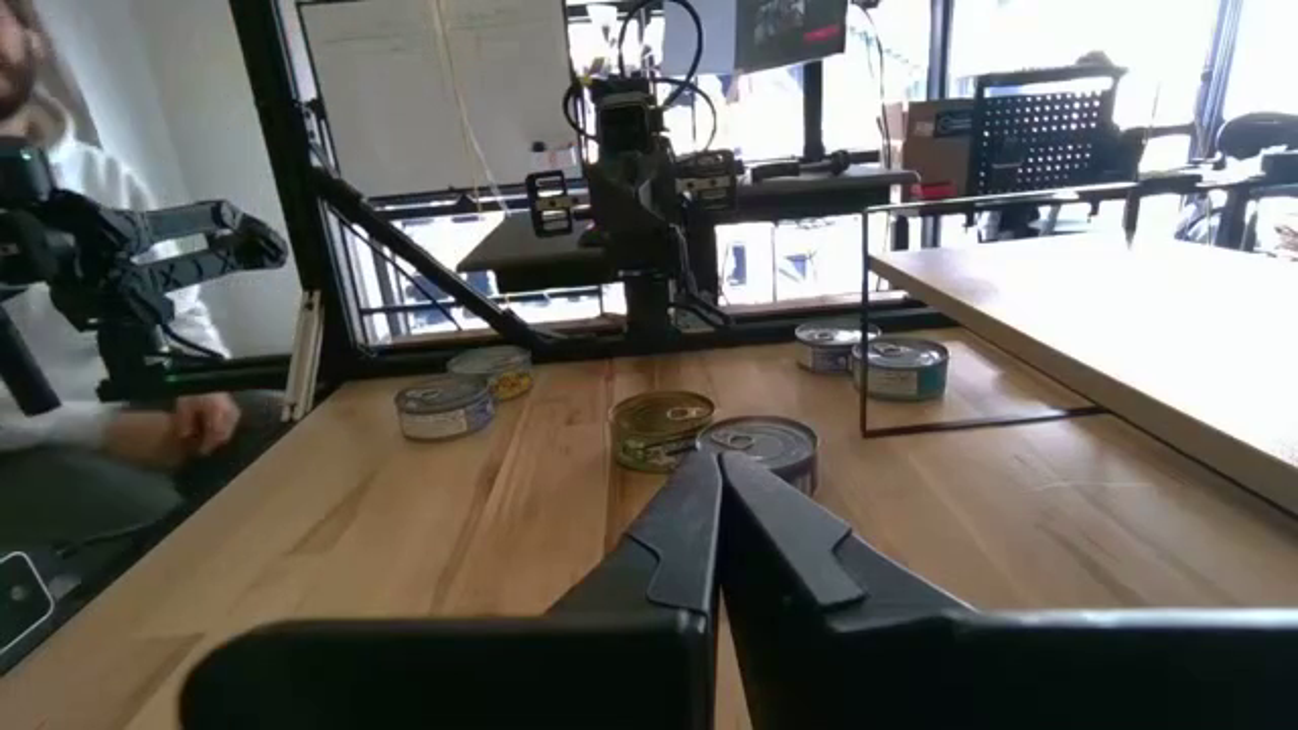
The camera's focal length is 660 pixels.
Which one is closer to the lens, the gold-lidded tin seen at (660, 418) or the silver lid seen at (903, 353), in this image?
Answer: gold-lidded tin
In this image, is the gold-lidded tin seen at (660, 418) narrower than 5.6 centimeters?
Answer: No.
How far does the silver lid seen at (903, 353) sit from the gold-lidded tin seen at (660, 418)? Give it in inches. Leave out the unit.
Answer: 9.6
